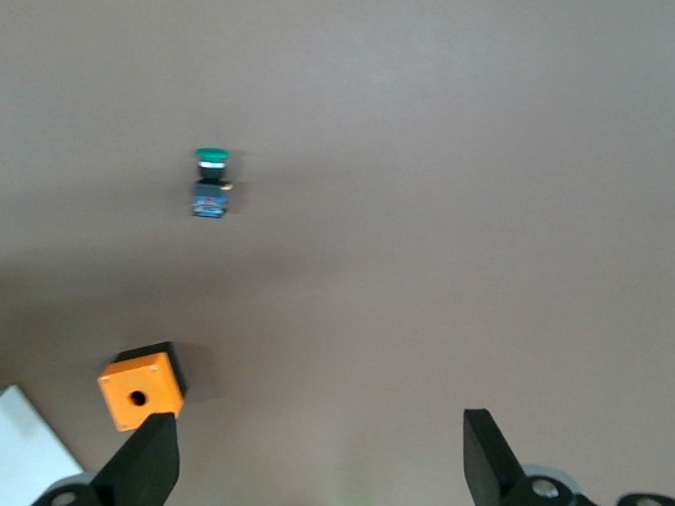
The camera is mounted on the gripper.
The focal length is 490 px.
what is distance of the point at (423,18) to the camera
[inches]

21.8 in

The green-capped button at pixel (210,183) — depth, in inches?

22.6 in

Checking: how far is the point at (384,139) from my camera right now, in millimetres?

592 mm

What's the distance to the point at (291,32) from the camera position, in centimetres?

55.3 cm

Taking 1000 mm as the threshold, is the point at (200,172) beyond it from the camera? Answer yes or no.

No

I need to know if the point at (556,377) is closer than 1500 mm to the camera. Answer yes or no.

Yes

